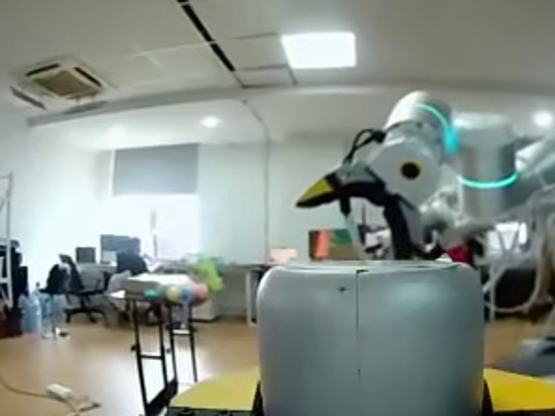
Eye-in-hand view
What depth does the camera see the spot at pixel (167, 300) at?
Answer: Looks like 1.93 m.
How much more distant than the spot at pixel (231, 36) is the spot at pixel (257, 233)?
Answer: It's 1.84 m deeper.
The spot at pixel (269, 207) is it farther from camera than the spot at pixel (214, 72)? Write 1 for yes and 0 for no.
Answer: 1
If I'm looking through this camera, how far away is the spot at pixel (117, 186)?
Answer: Depth: 5.12 m.
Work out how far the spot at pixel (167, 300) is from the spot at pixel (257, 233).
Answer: They're about 2.93 m apart.
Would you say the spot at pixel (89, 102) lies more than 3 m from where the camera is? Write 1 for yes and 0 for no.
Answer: 1
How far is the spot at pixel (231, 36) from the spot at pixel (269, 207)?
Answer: The distance is about 2.32 m.
